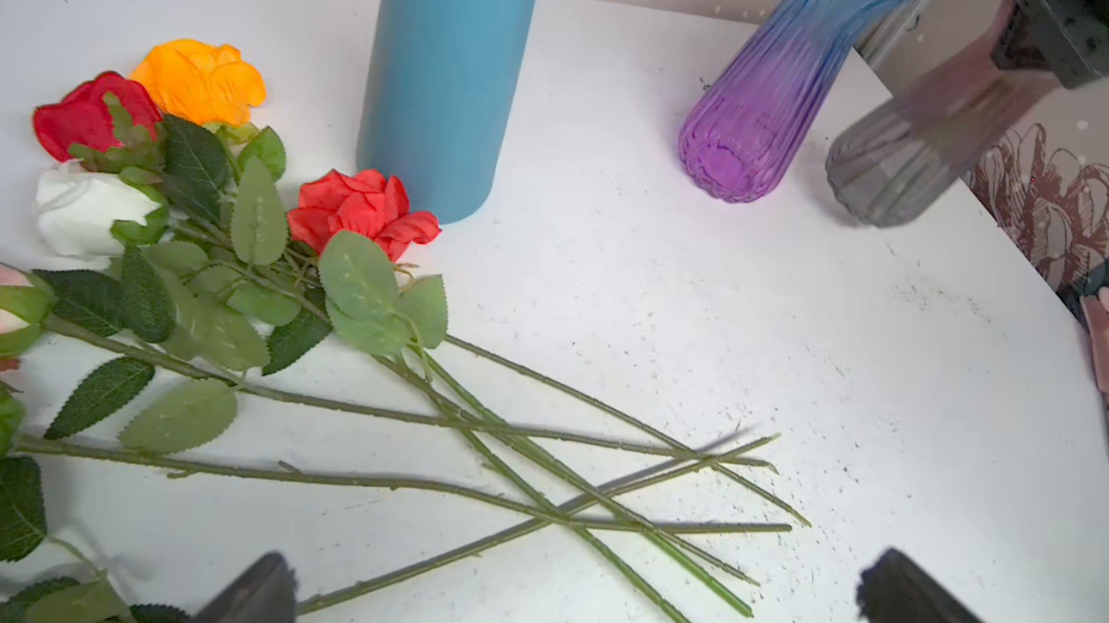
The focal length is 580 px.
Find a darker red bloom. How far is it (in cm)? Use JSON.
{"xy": [74, 122], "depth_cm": 32.8}
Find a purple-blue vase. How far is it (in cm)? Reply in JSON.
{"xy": [744, 129], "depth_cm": 50.7}
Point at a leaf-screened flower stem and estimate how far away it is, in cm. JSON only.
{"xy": [57, 326], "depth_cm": 28.4}
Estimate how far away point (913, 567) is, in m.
0.086
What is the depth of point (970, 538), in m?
0.420
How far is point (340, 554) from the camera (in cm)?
28.6
